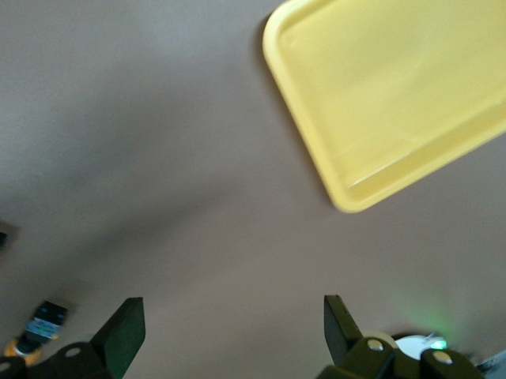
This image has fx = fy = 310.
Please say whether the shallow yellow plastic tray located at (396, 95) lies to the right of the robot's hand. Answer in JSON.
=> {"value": true}
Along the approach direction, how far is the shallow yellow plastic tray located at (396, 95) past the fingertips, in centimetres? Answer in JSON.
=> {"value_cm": 22.6}
